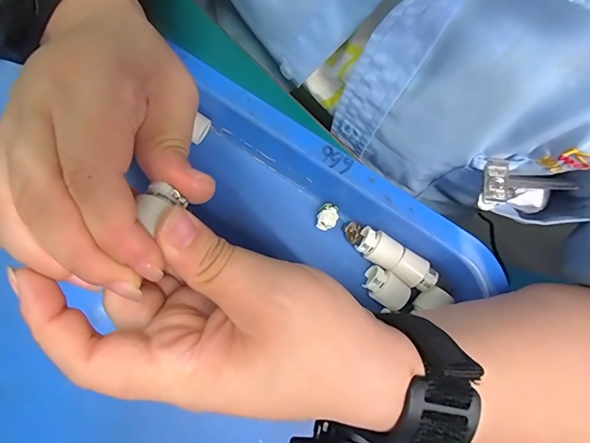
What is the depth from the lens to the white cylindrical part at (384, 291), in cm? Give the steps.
Edges: (364, 273), (406, 303)
True size parallel to the image plane ≈ 3.5 cm
Apparent size = sqrt((406 - 364)^2 + (303 - 273)^2) = 52 px
Focal length ≈ 400 px
Distance = focal length * true size / apparent size = 400 * 3.5 / 52 = 26.9 cm
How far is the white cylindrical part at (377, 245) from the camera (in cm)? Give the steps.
Edges: (361, 232), (401, 257)
True size parallel to the image plane ≈ 3.3 cm
Apparent size = sqrt((401 - 361)^2 + (257 - 232)^2) = 47 px
Distance = focal length * true size / apparent size = 400 * 3.3 / 47 = 28.1 cm
